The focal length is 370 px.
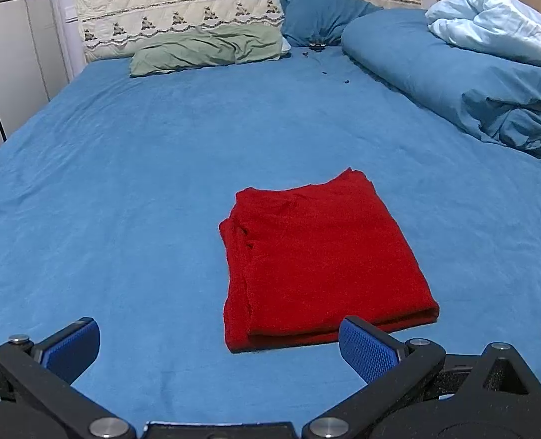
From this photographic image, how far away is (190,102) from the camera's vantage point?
0.975m

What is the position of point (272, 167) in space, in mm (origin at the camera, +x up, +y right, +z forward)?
(90, 4, 643)

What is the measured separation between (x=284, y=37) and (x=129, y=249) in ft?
4.583

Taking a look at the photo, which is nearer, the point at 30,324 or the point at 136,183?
the point at 30,324

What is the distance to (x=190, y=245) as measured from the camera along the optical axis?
473 mm

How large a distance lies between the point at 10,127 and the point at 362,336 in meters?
1.472

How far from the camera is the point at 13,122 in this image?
1150 mm

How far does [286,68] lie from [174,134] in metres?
0.645

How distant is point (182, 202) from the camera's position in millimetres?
557

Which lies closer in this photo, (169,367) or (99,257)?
(169,367)

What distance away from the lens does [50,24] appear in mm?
1454

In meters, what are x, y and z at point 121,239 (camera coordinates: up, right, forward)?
(-0.027, -0.207, 0.487)

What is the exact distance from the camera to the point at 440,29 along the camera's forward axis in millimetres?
878

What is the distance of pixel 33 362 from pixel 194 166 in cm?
60.4

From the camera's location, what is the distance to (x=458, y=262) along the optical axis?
434mm

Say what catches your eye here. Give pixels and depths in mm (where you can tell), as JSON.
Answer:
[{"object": "folded red garment", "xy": [318, 259]}, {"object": "bed", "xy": [134, 169], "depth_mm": 658}]

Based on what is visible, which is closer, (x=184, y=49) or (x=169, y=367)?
(x=169, y=367)

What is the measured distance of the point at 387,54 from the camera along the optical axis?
3.266 feet
